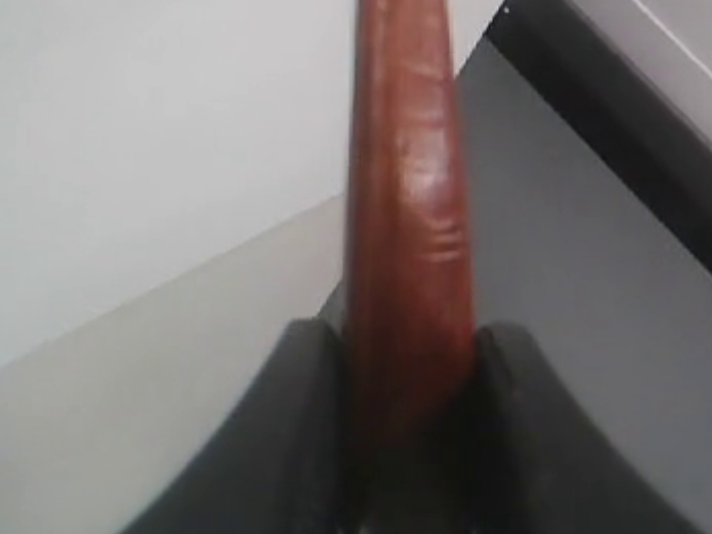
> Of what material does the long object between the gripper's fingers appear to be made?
It appears to be made of a smooth, glossy material, possibly varnished wood or plastic, although the exact material is uncertain.
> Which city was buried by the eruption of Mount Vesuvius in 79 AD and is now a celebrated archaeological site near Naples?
The city was Pompeii.
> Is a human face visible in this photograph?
No, there is no human face visible in this photograph.
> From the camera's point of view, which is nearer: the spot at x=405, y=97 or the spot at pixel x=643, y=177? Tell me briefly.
the spot at x=405, y=97
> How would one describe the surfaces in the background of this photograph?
The background consists of plain, smooth surfaces in white and grey, with a darker band towards the upper right.
